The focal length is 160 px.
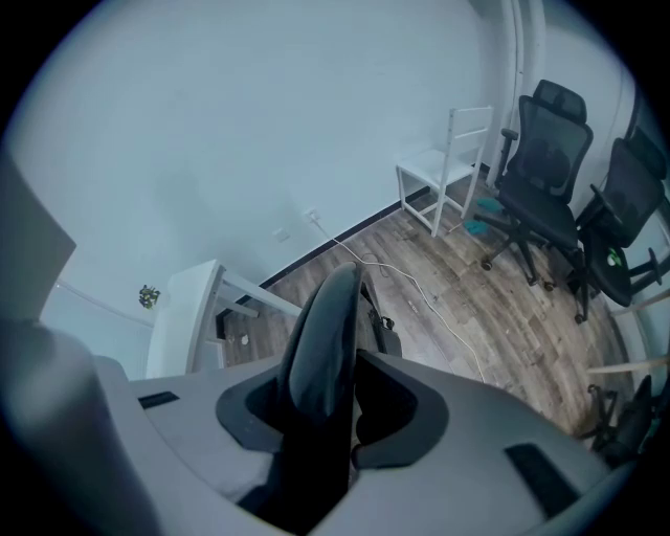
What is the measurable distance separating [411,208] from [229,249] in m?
1.451

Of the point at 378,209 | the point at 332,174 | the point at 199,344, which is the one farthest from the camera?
the point at 378,209

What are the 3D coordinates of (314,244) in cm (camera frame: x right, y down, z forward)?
(-16.7, -25.5, 127.2)

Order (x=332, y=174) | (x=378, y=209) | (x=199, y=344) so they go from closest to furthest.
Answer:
(x=199, y=344) < (x=332, y=174) < (x=378, y=209)

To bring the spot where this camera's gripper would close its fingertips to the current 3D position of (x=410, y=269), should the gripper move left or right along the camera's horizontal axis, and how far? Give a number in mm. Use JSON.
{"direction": "right", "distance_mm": 550}

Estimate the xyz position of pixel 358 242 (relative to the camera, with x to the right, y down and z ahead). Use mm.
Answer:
(202, -280, 1303)

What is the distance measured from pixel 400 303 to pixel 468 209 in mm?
1050

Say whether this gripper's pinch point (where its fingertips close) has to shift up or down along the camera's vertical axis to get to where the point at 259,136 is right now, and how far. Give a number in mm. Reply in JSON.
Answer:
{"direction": "up", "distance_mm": 728}

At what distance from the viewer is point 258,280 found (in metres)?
1.305

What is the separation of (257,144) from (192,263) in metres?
0.909

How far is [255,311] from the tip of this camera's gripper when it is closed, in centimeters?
142.1

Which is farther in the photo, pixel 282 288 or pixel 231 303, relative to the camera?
pixel 282 288

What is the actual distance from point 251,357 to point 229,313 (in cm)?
59.1

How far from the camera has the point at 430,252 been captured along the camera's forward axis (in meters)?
1.049

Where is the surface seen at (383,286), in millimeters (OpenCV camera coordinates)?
(343, 78, 1068)

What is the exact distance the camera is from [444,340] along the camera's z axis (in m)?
0.788

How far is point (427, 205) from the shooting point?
1.228 meters

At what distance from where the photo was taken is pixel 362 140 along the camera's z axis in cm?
76.5

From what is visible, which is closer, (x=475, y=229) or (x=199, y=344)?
(x=199, y=344)

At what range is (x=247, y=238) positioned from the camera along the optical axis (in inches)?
38.54

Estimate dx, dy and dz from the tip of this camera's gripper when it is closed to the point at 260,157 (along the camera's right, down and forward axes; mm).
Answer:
(-377, -661, 543)

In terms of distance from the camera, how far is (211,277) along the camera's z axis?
498mm

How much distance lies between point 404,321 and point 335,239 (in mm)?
838

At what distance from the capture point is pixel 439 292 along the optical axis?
3.007 ft

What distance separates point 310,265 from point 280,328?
1.938ft

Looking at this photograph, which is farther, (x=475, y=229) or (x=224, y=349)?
(x=224, y=349)

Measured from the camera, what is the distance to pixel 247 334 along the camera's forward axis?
1.277 m
